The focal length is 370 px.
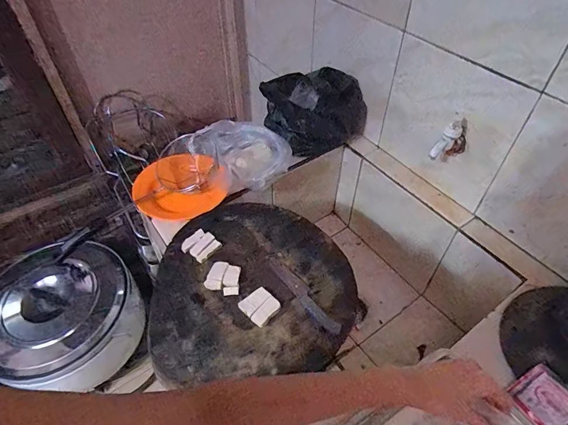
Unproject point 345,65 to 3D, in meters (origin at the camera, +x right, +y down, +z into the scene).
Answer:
(0.154, -0.366, 0.934)

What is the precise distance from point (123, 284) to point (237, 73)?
88.5 centimetres

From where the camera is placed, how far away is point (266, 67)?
135.8 centimetres

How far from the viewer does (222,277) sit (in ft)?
2.103

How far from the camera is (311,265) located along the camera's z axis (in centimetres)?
67.5

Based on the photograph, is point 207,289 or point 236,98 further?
point 236,98

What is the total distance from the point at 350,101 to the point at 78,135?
0.941 m

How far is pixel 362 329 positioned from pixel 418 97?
1.863ft

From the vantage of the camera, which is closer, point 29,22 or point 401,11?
point 401,11

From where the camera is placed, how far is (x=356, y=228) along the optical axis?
3.731ft

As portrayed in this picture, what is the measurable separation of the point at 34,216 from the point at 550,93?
1.461m

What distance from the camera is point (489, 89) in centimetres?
67.7

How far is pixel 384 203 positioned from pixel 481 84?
38.6cm

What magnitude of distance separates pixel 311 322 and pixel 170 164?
20.81 inches

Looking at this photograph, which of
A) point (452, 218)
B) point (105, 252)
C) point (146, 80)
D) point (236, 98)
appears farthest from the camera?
point (236, 98)

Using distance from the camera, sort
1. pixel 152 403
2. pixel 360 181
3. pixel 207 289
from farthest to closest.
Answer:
pixel 360 181 > pixel 207 289 > pixel 152 403

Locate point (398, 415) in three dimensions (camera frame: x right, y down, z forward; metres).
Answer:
(0.169, 0.302, 0.555)

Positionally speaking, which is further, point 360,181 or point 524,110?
point 360,181

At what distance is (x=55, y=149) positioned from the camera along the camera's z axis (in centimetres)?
127.1

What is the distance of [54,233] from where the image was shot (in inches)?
52.75

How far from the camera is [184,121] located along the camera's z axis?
143.0 centimetres

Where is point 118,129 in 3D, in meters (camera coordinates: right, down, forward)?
(-0.576, -0.290, 1.307)

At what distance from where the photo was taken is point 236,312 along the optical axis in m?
0.609
